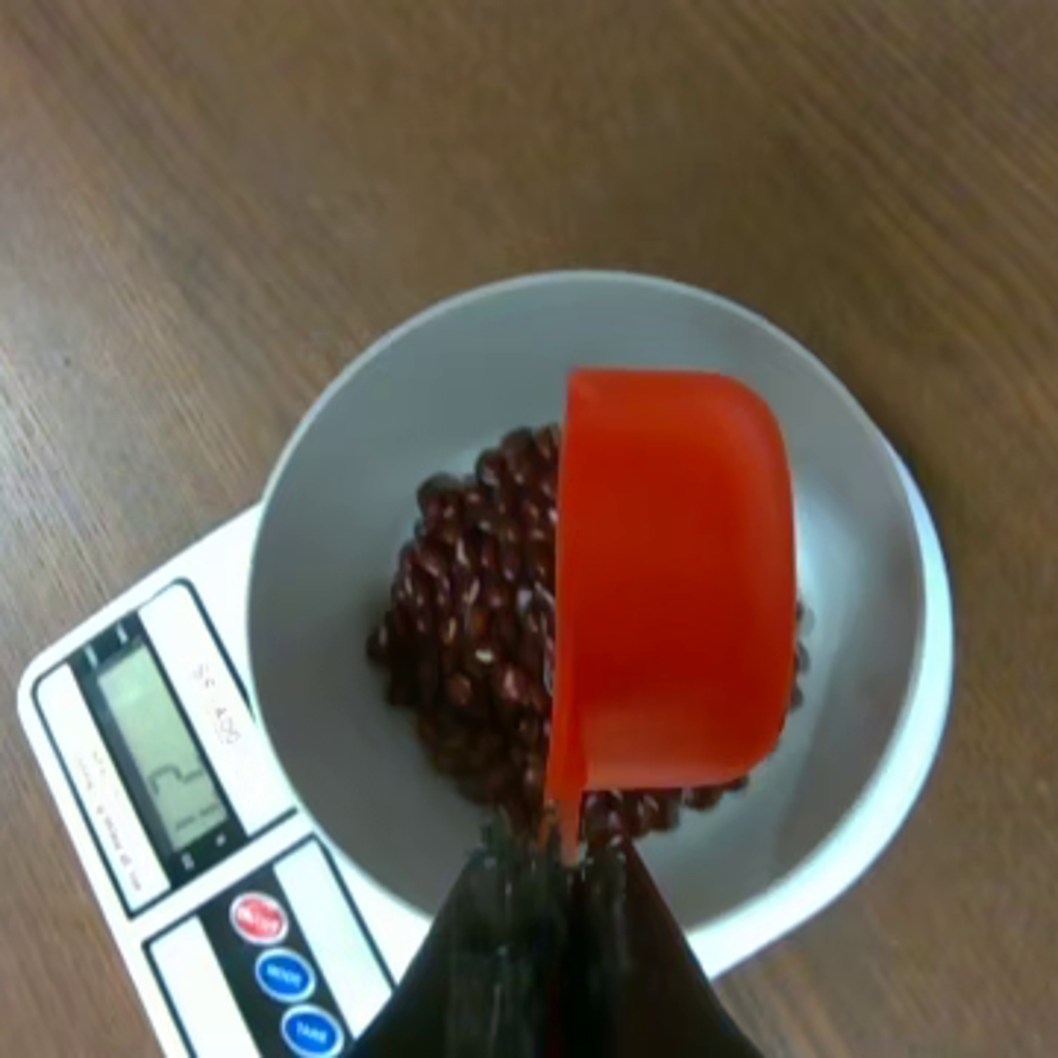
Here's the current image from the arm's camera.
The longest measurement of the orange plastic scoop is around 5 centimeters.
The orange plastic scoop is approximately 3 centimeters in width.
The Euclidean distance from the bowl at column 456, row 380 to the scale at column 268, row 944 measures 14 centimeters.
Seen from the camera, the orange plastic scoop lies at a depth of 11 centimeters.
